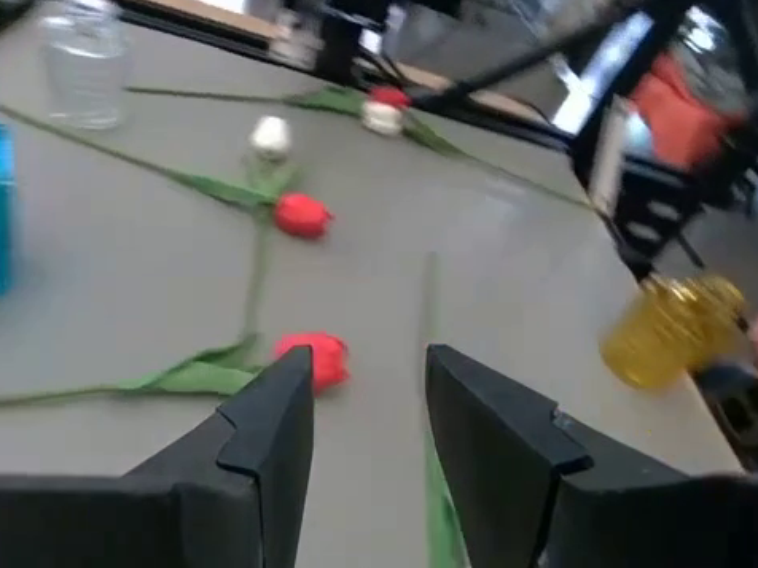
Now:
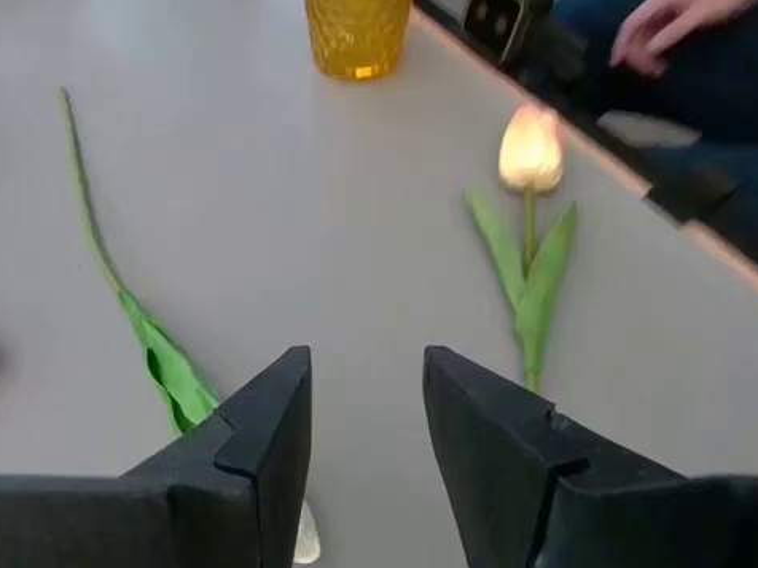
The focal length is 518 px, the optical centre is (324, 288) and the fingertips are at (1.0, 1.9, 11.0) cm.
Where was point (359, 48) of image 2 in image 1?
[642, 363]
